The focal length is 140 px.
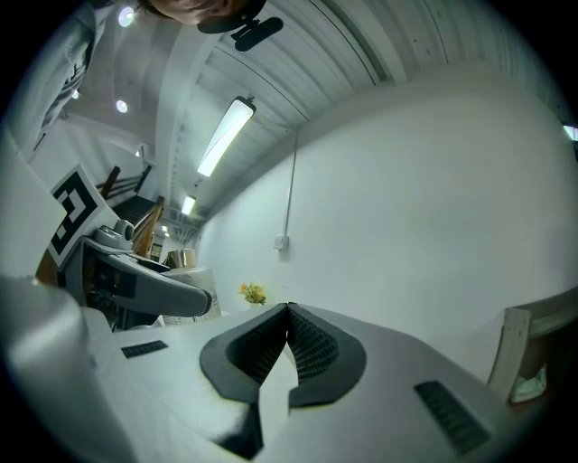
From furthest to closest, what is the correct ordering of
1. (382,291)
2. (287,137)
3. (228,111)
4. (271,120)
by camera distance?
(287,137) → (271,120) → (228,111) → (382,291)

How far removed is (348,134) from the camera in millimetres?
755

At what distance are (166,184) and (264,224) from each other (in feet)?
9.078

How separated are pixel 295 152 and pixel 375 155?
28.85 inches

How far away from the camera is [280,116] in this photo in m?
1.166

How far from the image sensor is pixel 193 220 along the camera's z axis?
3.742m

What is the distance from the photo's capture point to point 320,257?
0.648m

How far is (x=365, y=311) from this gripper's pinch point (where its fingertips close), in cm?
49.7

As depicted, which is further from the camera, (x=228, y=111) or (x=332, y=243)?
(x=228, y=111)

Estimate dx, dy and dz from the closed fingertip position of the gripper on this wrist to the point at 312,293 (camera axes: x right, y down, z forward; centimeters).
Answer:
(11.3, 24.6, 50.2)

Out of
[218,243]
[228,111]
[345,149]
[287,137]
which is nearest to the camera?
[345,149]

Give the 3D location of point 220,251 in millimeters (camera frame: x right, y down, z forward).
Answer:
(-921, 289, 1691)

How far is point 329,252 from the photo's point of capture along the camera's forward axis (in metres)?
0.619

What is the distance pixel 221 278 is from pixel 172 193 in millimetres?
2797

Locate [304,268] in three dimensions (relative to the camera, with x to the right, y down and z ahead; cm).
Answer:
(7.3, 19.6, 68.9)

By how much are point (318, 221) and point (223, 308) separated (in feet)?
4.230

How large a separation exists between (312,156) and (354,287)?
883 mm

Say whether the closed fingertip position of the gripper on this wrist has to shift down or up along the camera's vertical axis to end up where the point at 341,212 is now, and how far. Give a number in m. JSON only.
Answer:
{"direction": "up", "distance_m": 0.140}

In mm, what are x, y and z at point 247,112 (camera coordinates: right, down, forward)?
(-334, -902, 839)

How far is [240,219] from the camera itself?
1507 mm

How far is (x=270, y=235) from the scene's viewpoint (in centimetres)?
98.7

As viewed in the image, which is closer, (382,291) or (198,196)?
(382,291)

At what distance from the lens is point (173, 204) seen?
3.100m

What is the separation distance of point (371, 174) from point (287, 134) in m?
1.189

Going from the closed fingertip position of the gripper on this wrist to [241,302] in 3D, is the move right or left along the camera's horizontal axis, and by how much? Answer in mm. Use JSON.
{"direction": "left", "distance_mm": 390}

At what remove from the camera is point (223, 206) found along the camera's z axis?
2301mm

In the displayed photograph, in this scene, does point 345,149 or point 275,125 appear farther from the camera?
point 275,125
